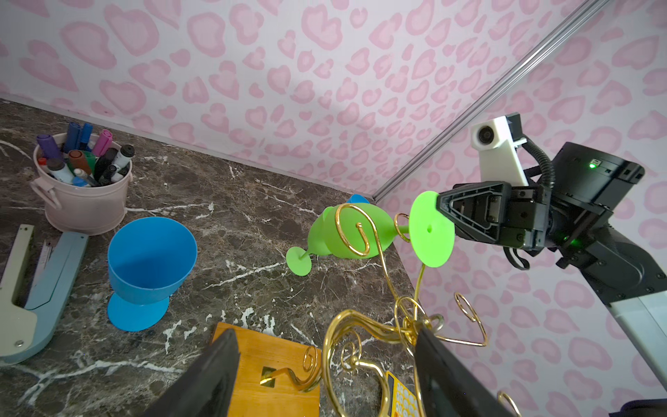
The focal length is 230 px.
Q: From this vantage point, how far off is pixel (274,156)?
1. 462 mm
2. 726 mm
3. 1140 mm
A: 2
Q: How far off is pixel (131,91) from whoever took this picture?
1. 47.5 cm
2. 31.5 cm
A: 1
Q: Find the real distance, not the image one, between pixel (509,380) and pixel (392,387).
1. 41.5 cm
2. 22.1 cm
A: 1
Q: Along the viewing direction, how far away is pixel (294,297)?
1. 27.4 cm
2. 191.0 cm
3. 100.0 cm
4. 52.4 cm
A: 4
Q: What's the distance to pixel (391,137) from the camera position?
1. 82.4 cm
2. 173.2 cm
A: 1
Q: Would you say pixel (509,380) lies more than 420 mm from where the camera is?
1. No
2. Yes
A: 2
